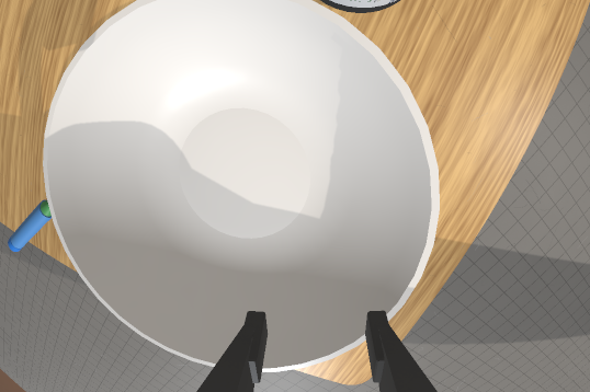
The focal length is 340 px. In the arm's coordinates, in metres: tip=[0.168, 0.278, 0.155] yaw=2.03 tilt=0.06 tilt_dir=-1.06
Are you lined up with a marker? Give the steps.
Marker: at (30, 227)
Spot straight below the gripper: (324, 239)
Gap right in the image ~ -0.202 m
Gap up in the image ~ -0.002 m
Image right, in the arm's axes = (cos(yaw), sin(yaw)) = (cos(2.03), sin(2.03)) = (-0.443, 0.896)
Image up, in the arm's axes = (-sin(yaw), cos(yaw)) = (-0.896, -0.443)
Move = gap right * image right + gap up * image up = -0.202 * (-0.443, 0.896) + (-0.002) * (-0.896, -0.443) = (0.091, -0.180) m
Target = tip + move = (0.168, 0.278) + (0.091, -0.180) = (0.259, 0.098) m
Length of the move = sqrt(0.091**2 + (-0.180)**2) = 0.202 m
Lined up (within 0.02 m)? 0.202 >= 0.02, so no
